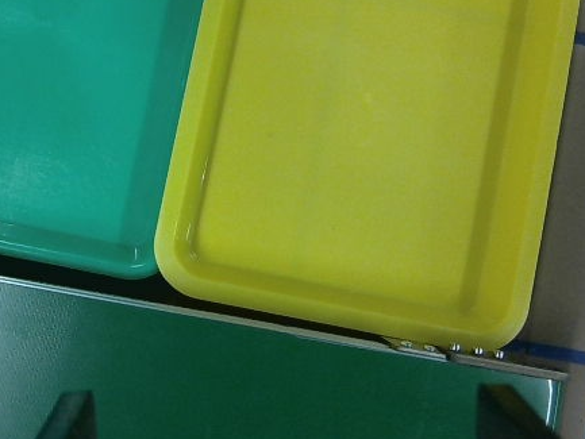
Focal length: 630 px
- Does dragging the green tray at pixel x=6, y=104 rightward take it away from the middle of the image?
= no
- Would rotating the camera to the left push the green tray at pixel x=6, y=104 further from the centre of view?
= no
